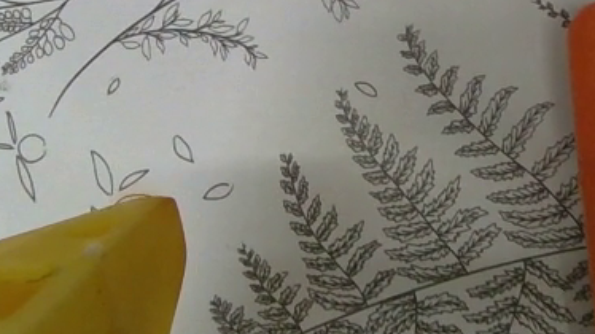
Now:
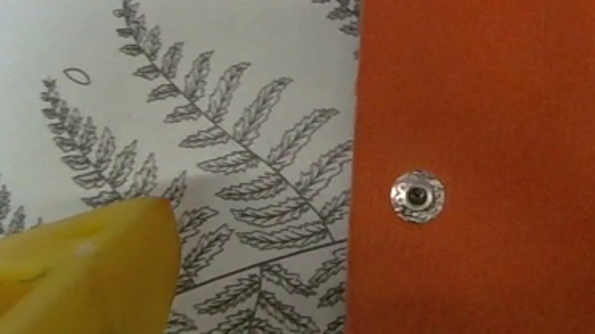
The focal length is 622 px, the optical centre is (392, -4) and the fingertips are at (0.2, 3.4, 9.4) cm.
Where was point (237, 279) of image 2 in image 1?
[504, 270]
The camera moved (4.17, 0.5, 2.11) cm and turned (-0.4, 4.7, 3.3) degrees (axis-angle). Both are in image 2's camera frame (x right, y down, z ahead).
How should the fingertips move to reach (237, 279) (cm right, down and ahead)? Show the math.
In image 1: (504, 270)
Lens distortion: small
Without the rotation = (504, 270) rotated by (0.4, -4.7, -3.3) degrees = (467, 256)
Parallax in x = 467 - 237 = 230 px
Pixels from centre = 467 - 392 = 75 px
Depth = (focal length * move right - pixels from centre * move ahead) / parallax = (622 * 4.17 - 75 * 2.11) / 230 = (2593.74 - 158.25) / 230 = 2435.49 / 230 = 10.6 cm
Right of the camera = (x - centre x) * depth / focal length = (237 - 392) * 10.6 / 622 = -2.6 cm
Down from the camera = (y - centre y) * depth / focal length = (279 - (-4)) * 10.6 / 622 = 4.8 cm
Offset = (right, down, depth) - fingertips = (-2.6, 4.8, 10.6) - (0.2, 3.4, 9.4) = (-2.8, 1.4, 1.2) cm
Is that point where the fingertips would close? maybe
